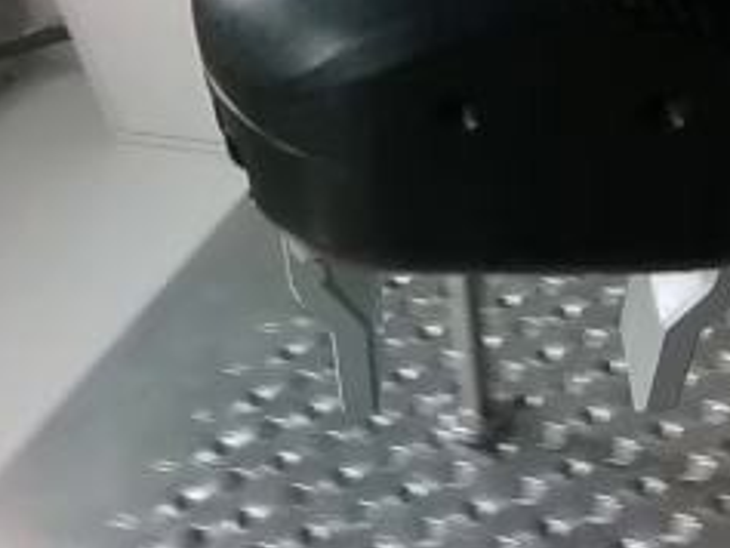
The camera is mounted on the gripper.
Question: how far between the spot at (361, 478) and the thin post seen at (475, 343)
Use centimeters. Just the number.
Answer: 5.2

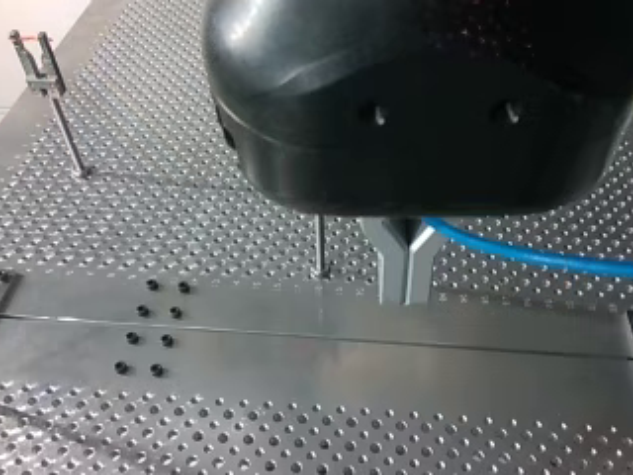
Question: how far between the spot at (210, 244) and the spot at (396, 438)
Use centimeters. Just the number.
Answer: 27.4

